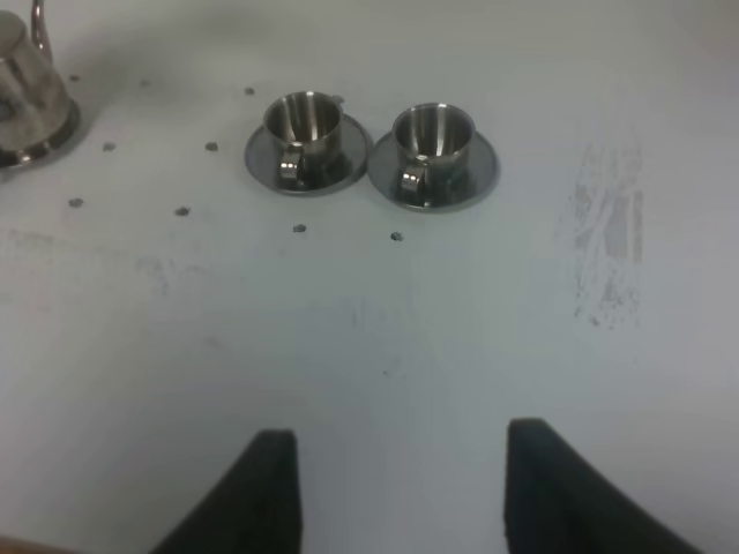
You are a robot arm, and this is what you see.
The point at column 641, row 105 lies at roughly 56.2cm from the camera.
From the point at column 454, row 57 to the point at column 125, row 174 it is 29.4cm.
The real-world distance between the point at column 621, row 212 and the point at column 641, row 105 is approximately 12.4cm.
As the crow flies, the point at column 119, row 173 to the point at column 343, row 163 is 17.2cm.
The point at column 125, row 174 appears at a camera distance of 53.7cm.
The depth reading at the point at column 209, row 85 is 60.4cm.
